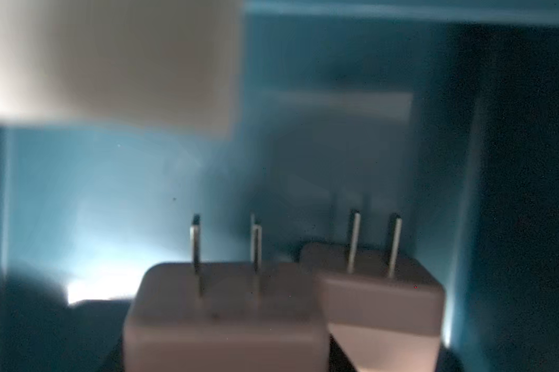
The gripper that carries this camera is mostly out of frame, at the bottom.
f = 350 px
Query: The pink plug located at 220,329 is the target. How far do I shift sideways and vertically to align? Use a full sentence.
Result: Getting the TCP in line with the pink plug located at 220,329 takes 0.003 meters left and 0.027 meters up.
